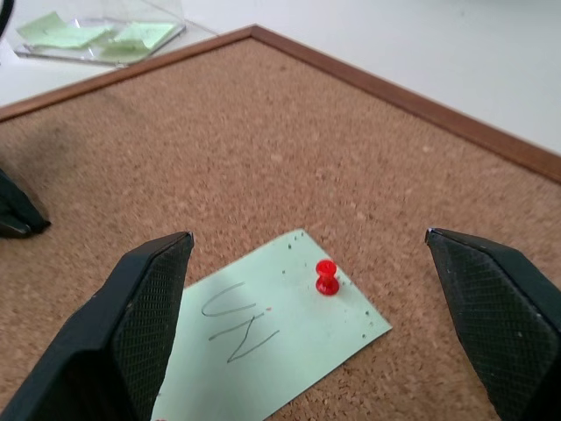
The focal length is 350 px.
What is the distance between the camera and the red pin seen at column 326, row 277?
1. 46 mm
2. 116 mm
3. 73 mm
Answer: 2
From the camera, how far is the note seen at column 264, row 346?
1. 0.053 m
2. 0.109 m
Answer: 2
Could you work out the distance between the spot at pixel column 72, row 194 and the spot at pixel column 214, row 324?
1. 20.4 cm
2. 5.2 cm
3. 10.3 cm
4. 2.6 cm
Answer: 3
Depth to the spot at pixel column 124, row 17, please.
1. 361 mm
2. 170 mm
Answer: 1
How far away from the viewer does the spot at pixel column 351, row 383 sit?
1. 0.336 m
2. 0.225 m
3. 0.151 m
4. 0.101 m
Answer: 4
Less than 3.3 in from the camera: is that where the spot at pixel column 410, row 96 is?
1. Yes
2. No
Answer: 2
